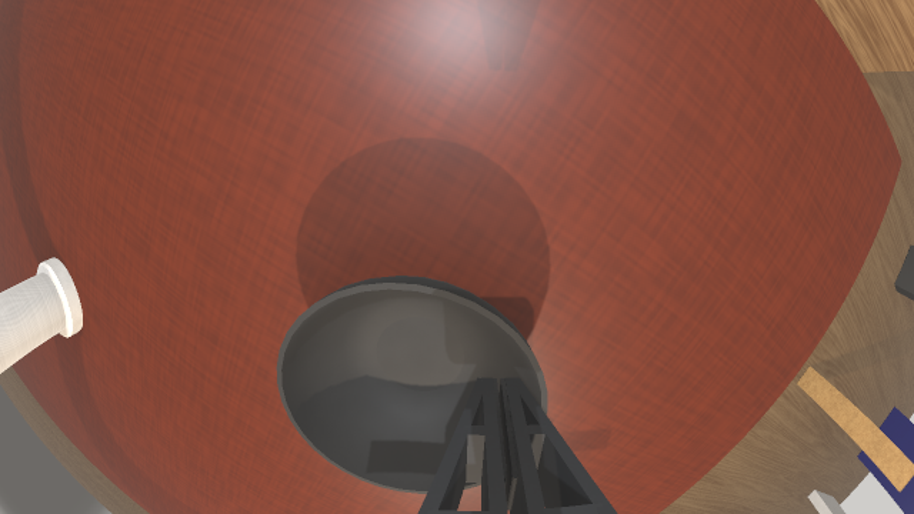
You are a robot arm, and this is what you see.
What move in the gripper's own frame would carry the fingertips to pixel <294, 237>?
4.4 in left, 0.8 in up, 4.3 in forward.
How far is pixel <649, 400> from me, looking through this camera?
9.0 in.
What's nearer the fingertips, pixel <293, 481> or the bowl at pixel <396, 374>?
The bowl at pixel <396, 374>.
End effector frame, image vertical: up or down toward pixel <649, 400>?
Down.
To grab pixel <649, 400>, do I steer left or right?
Right.
